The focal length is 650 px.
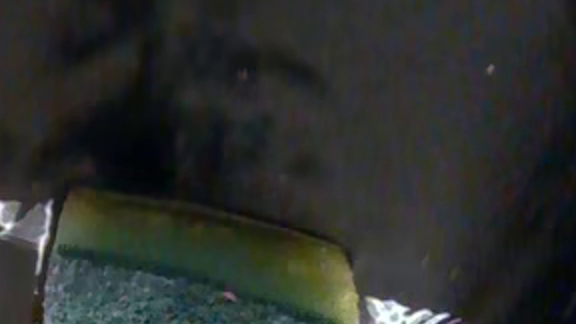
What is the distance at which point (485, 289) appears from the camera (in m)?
0.146

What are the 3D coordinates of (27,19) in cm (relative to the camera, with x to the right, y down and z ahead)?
(-4.7, -2.6, 11.3)

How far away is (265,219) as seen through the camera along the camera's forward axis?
0.430 ft

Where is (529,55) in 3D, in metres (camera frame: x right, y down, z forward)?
(0.044, -0.020, 0.134)

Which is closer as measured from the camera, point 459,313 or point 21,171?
point 21,171

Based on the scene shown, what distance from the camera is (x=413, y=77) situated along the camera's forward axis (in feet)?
0.432

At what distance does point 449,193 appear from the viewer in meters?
0.140

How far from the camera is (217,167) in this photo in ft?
0.416

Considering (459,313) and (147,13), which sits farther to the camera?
(459,313)

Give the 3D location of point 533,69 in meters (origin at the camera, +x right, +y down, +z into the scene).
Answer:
(0.045, -0.017, 0.134)

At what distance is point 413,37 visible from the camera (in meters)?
0.130

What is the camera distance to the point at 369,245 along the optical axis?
0.139 meters

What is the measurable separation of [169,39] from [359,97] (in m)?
0.038

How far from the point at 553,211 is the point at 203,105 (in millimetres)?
74

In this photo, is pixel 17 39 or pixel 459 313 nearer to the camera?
pixel 17 39

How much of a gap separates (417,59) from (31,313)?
0.306ft

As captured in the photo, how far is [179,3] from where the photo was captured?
0.117 meters

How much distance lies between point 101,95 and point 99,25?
13mm

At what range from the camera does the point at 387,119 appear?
133mm

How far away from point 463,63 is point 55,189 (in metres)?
0.082
